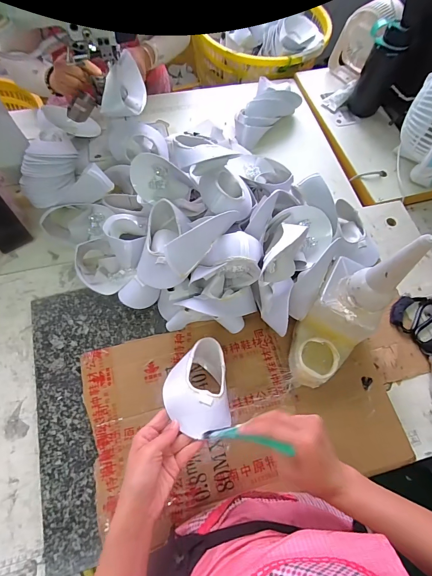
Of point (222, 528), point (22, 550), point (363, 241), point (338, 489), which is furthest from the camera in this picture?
point (363, 241)

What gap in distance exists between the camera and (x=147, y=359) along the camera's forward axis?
1.884 feet

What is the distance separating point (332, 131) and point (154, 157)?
57.3 cm

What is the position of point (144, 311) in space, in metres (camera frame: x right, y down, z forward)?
(-0.141, 0.047, 0.625)

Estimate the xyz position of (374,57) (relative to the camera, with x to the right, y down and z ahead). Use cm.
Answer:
(39.9, -58.0, 79.2)

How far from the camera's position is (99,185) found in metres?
0.653

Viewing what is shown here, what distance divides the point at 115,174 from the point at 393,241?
26.13 inches

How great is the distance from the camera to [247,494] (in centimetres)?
44.3

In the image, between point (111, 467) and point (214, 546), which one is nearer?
point (214, 546)

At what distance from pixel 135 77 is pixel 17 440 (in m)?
0.788

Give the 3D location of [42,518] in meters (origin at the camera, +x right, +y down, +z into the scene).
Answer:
(-0.265, 0.353, 0.483)

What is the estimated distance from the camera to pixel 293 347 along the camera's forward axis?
58.1 centimetres

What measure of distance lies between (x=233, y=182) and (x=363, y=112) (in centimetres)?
55.9

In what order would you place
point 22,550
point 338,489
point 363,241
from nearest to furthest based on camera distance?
point 338,489 → point 22,550 → point 363,241

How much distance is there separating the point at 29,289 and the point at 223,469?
512 mm

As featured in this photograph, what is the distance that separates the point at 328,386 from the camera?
597 millimetres

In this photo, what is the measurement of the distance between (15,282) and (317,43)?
112.6cm

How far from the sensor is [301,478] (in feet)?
1.202

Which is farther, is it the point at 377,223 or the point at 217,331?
the point at 377,223

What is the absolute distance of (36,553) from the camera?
1.563ft

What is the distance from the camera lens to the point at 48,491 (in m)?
0.496

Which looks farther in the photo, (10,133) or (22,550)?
(10,133)

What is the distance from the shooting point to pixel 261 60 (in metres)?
1.000
